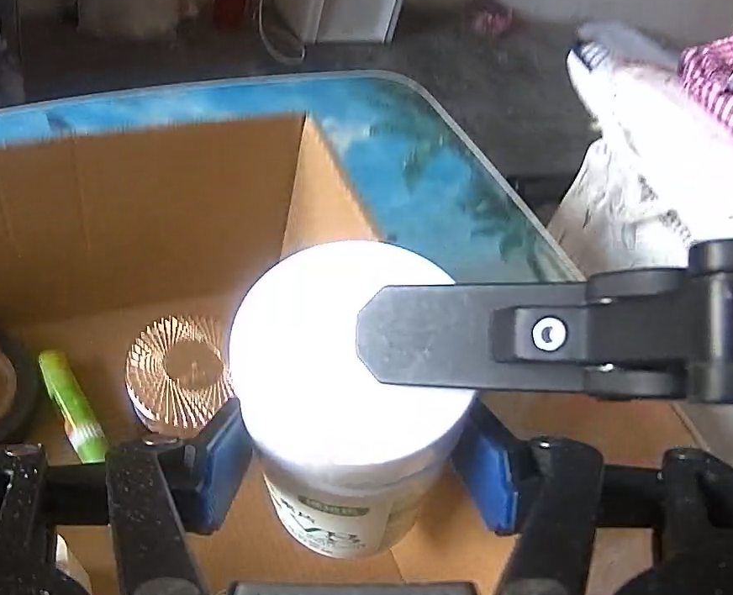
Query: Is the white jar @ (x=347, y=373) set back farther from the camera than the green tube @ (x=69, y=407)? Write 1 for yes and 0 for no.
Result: 0
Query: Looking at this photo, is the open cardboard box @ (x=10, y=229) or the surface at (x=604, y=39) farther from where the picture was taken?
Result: The surface at (x=604, y=39).
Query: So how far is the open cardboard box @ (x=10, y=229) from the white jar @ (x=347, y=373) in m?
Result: 0.199 metres.
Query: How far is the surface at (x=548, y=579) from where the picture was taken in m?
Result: 0.066 metres.
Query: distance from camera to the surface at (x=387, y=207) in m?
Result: 0.421 metres.
